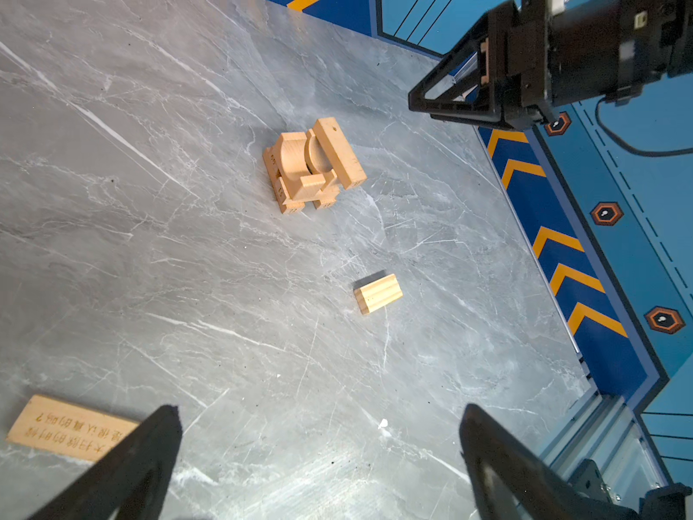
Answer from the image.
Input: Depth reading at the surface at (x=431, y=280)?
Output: 43.5 centimeters
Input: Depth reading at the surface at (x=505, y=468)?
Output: 7.9 centimeters
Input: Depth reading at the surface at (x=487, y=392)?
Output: 42.3 centimeters
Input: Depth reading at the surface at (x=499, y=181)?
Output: 67.6 centimeters
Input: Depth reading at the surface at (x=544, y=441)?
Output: 45.5 centimeters
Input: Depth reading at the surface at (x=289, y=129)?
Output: 37.9 centimeters
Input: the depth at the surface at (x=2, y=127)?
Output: 21.0 centimeters
